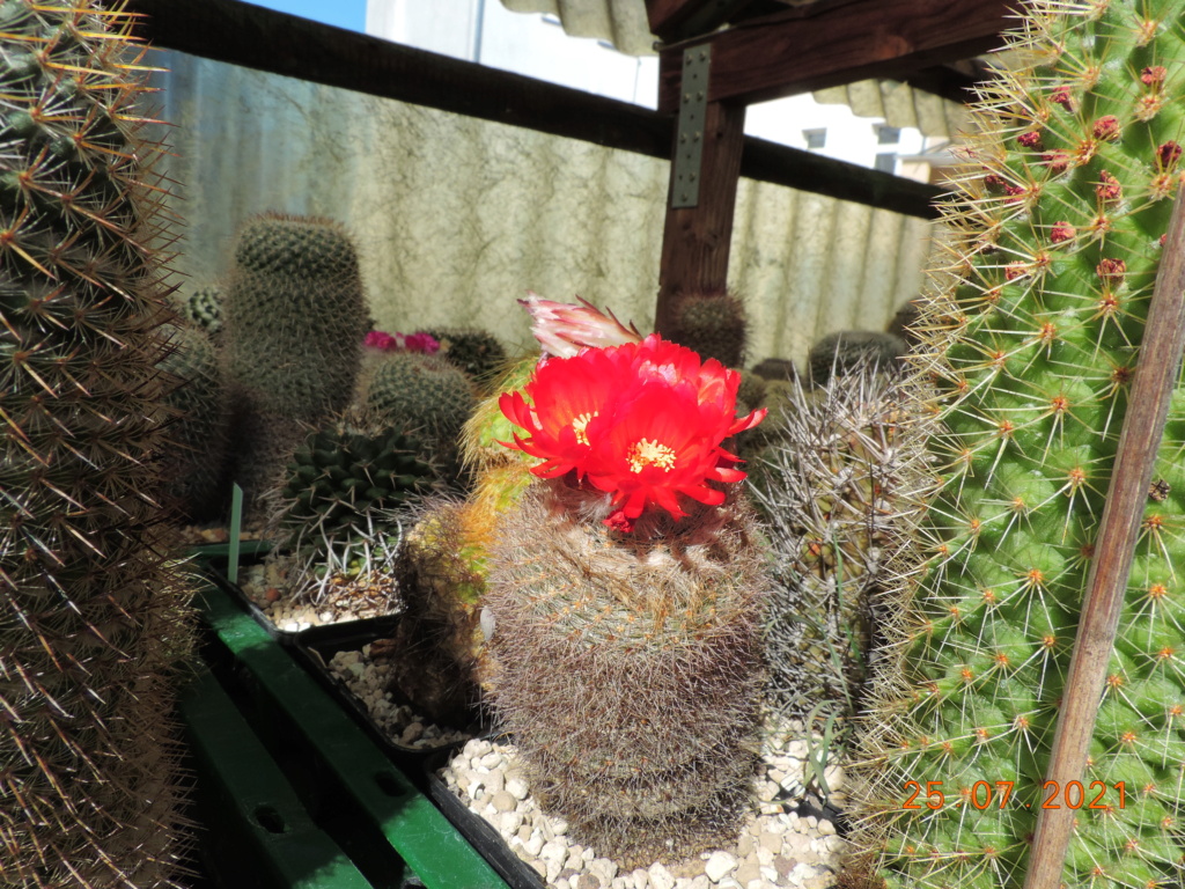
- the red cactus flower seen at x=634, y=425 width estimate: 9.6 cm
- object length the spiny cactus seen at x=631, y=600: 19.8 cm
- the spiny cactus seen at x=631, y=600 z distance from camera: 37.6 cm
